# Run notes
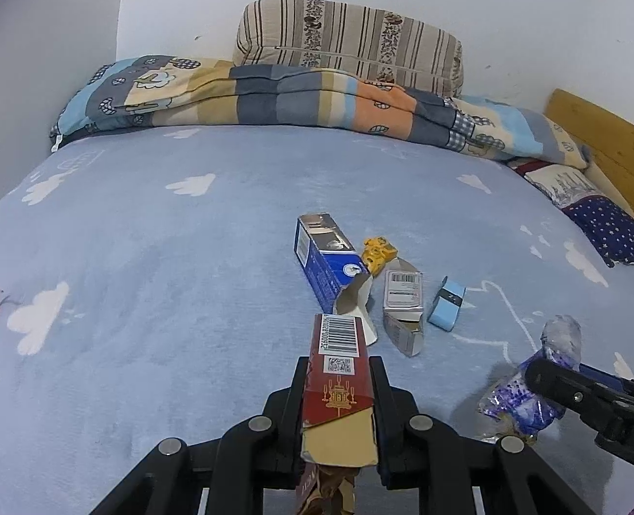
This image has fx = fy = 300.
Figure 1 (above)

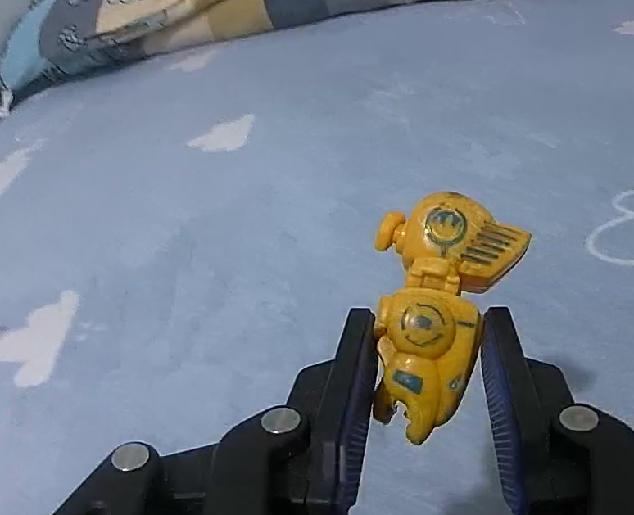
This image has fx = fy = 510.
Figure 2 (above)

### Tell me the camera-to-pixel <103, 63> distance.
84.7 cm.

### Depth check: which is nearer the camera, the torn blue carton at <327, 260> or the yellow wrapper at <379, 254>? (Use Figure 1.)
The torn blue carton.

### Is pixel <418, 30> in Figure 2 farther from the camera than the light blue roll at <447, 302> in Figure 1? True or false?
True.

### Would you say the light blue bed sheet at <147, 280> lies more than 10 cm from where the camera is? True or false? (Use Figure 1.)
True.

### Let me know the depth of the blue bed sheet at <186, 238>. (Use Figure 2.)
40.5 cm.

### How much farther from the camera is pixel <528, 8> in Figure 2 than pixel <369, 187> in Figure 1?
19.1 cm.

